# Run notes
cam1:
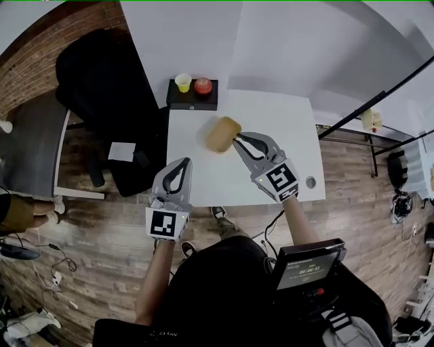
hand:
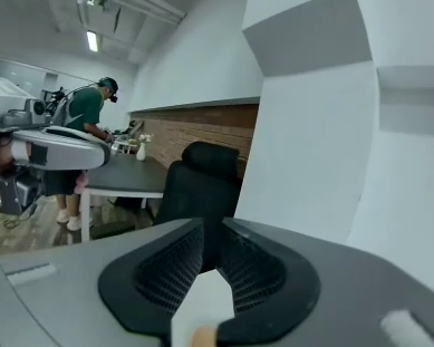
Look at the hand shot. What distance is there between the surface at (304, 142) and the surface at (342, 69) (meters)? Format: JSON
{"result_m": 0.255}

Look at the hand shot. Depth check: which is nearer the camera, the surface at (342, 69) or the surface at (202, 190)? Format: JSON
{"result": "surface at (342, 69)"}

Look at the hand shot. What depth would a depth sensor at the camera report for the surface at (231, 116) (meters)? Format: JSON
{"result_m": 1.054}

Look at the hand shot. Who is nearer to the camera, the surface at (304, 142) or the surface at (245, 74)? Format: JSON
{"result": "surface at (304, 142)"}

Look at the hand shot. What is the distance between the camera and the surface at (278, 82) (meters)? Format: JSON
{"result_m": 0.559}

